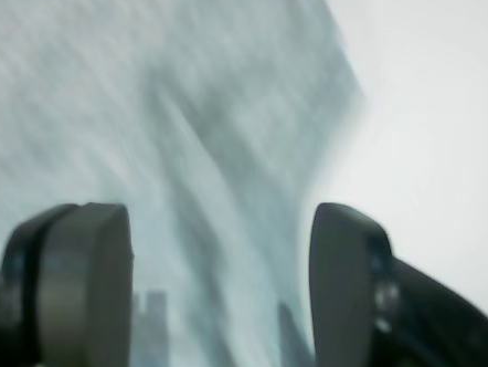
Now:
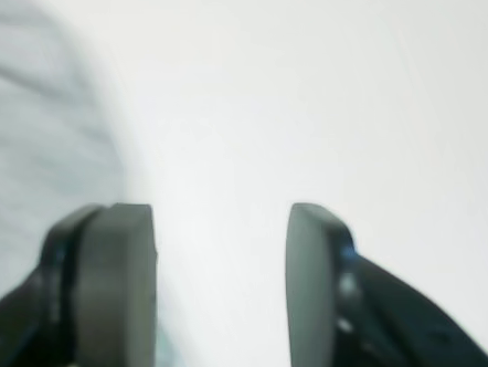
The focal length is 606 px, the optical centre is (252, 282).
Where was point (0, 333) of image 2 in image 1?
on the gripper
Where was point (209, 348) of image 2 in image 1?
hidden
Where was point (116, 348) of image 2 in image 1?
on the gripper
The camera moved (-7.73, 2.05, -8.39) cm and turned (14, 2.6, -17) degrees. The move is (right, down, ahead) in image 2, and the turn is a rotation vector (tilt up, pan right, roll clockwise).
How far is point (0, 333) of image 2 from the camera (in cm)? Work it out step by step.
Match in image 1: it moves with the camera, so can't triangulate
Estimated depth ≈ 8.2 cm
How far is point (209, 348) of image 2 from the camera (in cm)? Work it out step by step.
Match in image 1: hidden, so can't triangulate
Estimated depth ≈ 27.4 cm
